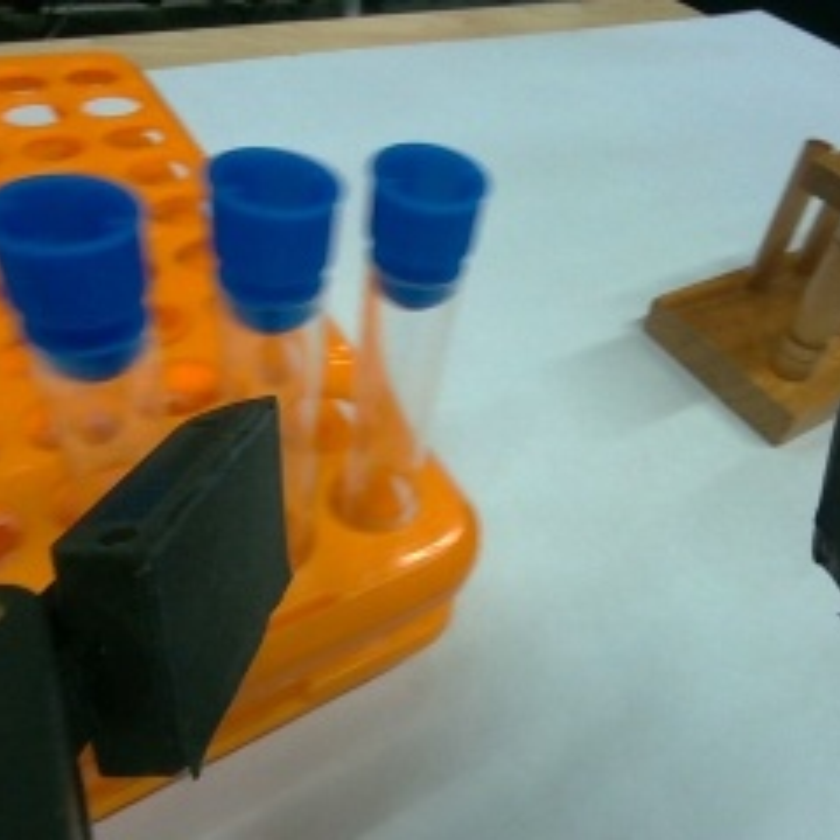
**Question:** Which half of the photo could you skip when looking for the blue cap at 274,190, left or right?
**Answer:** Right.

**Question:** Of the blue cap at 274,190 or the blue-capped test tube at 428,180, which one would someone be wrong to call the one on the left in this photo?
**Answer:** The blue-capped test tube.

